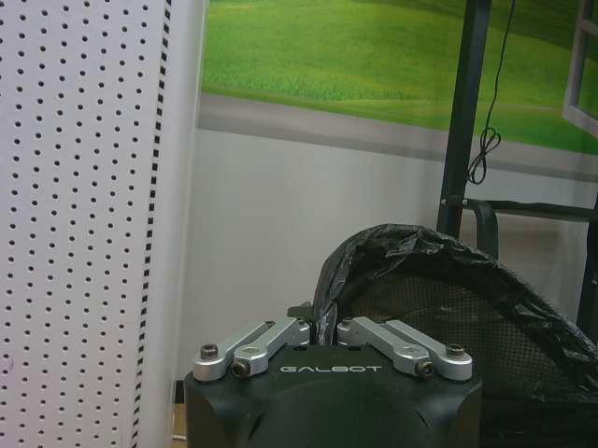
Along the viewing direction, how far away is the bin at x=449, y=309?
30.4 cm or so.
Need depth of the point at x=259, y=23 from the camera.
That's 87.5 cm.
Can you tell if the point at x=391, y=178 is closer to the camera than the point at x=57, y=328? True or false?
false
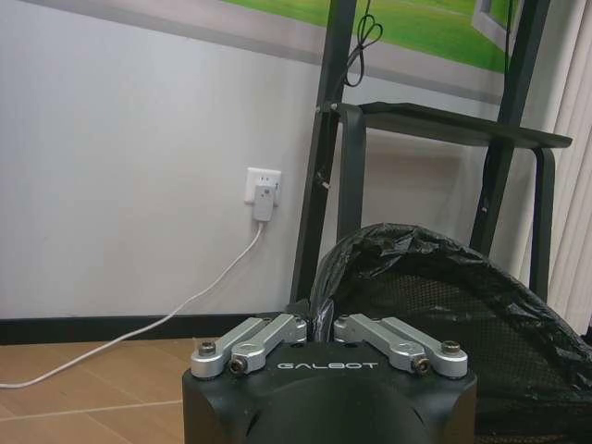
Along the viewing direction, how far away is the trash bin at x=444, y=315?
29.3 cm or so.
Need depth of the point at x=37, y=20 from the camera.
That's 67.1 cm.
Can you tell if the point at x=337, y=186 is closer to the camera than the point at x=42, y=208? True or false?
false
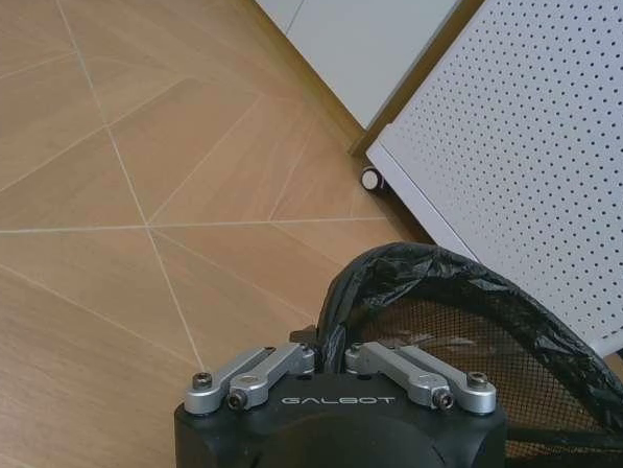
Along the viewing direction, how far away is the bin at x=469, y=302?
28.0 cm or so.
Need depth of the point at x=572, y=137 from the camera.
That's 61.8 cm.
Can you tell if the point at x=588, y=460 is closer to the camera than the point at x=276, y=141? True or false?
true
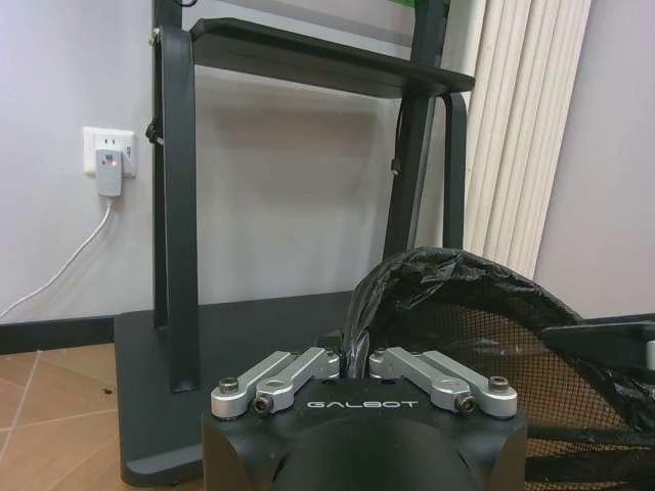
Along the viewing direction, how far away is the wall outlet at x=110, y=139?
73.8 cm or so.
Need depth of the point at x=555, y=39 from the camera.
That's 95.2 cm.
Can you tell if the point at x=81, y=266 is closer to the camera than the point at x=247, y=262? True or false?
true
